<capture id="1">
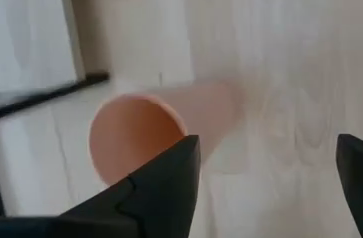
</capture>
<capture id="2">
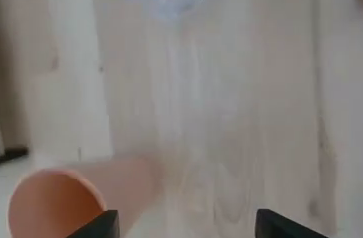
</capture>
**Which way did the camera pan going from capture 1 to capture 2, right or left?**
right

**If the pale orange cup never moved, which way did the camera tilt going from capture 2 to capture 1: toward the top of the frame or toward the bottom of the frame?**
toward the bottom of the frame

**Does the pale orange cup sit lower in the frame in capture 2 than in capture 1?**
yes

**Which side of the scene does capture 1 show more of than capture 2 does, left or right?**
left

